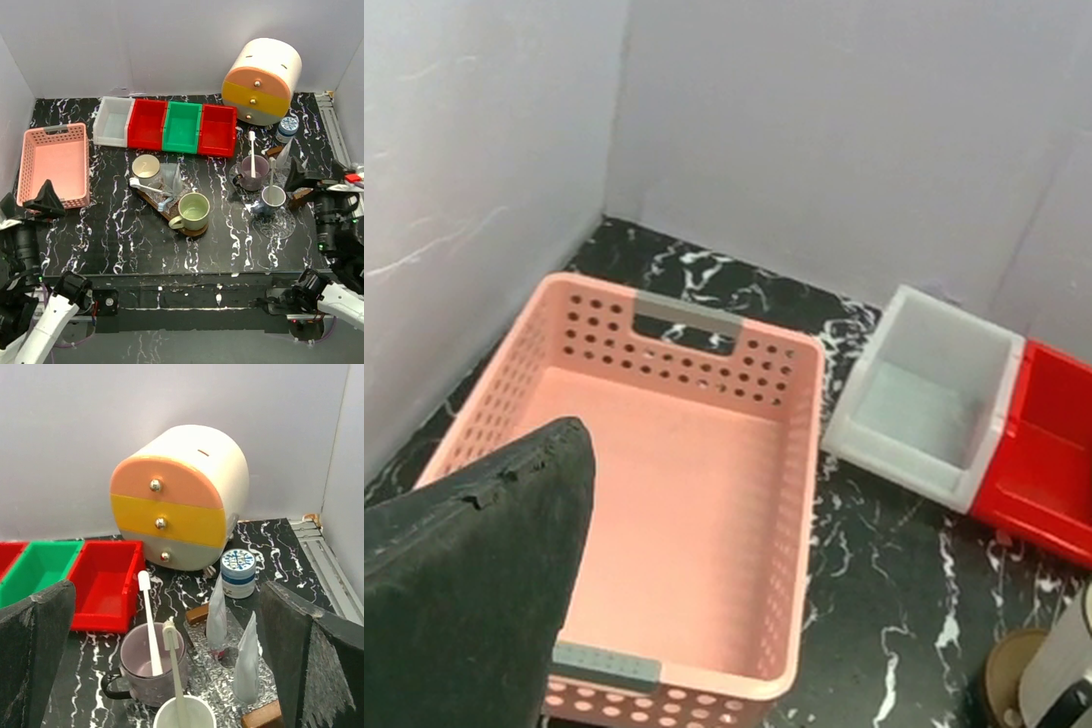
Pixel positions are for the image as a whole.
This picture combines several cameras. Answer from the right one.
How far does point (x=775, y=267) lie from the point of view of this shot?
It's about 855 mm away.
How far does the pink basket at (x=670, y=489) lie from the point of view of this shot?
It's about 600 mm away.
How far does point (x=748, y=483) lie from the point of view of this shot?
It's about 619 mm away.
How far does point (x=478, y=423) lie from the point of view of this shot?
It's about 525 mm away.
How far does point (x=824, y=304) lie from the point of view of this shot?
It's about 820 mm away.
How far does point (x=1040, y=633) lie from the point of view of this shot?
It's about 531 mm away.
